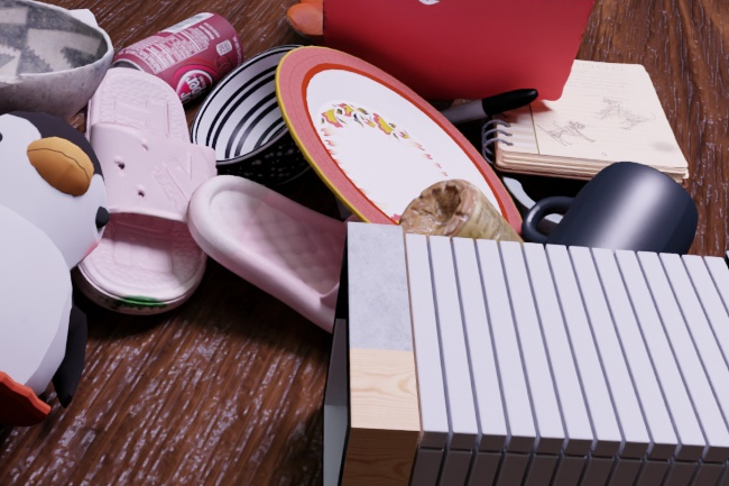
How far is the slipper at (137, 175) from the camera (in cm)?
72.4
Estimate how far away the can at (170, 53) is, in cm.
88.3
